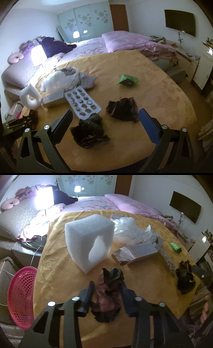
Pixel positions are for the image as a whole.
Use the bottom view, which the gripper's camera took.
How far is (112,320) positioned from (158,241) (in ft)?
0.756

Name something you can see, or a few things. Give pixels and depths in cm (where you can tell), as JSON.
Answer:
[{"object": "yellow tablecloth", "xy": [59, 268], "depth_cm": 13.7}, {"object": "green packet", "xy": [175, 246], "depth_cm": 22.4}, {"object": "clear plastic bag", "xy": [126, 229]}, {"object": "white foam block", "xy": [90, 241], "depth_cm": 9.3}, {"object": "opened cardboard box", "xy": [135, 253], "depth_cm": 14.4}, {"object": "pink mesh basket", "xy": [21, 297]}]

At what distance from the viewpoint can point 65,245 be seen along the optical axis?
175 millimetres

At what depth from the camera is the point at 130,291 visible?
87 mm

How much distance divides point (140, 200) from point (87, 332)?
384.1cm

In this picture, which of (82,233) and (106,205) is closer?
(82,233)

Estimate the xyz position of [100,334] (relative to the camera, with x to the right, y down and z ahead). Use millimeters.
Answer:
(-8, 97, 82)

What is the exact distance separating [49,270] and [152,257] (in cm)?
23.8

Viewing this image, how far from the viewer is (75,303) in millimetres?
69

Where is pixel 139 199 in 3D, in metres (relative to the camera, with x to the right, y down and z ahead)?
(1.390, -2.689, 2.494)

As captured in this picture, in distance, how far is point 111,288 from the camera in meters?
0.099

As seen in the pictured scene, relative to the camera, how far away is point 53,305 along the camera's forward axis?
60 millimetres

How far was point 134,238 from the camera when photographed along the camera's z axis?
0.162 m

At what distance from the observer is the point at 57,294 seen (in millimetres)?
108

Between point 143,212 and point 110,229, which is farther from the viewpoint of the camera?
point 143,212

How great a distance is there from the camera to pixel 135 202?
3.090ft

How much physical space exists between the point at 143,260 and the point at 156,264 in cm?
3.8

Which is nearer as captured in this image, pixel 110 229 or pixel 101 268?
pixel 110 229
